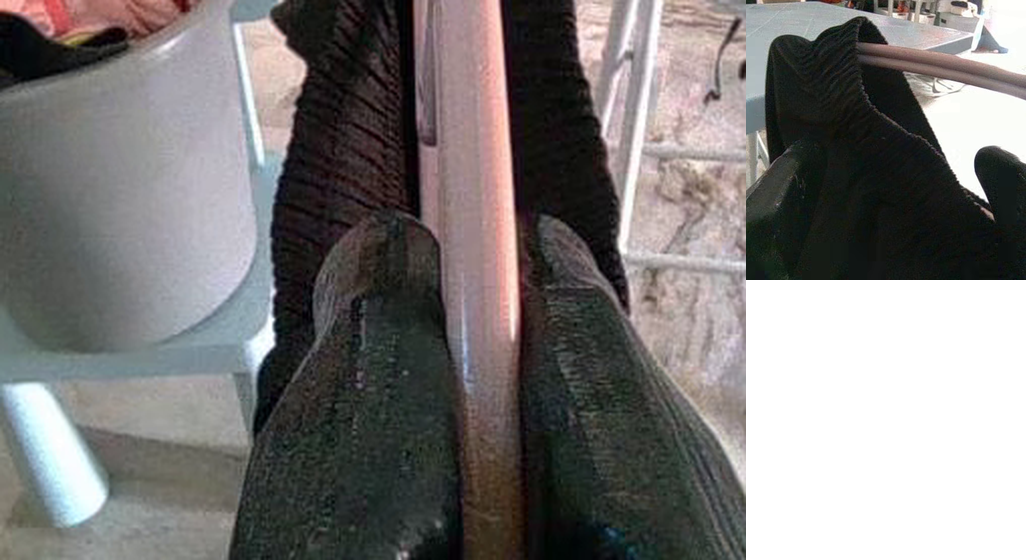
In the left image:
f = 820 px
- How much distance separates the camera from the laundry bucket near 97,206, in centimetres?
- 60.1 centimetres.
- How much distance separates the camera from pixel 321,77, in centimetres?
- 13.3 centimetres.
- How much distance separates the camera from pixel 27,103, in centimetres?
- 51.2 centimetres.
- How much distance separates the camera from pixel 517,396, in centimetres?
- 6.9 centimetres.
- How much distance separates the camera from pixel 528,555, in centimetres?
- 6.6 centimetres.
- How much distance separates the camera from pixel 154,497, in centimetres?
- 95.4 centimetres.
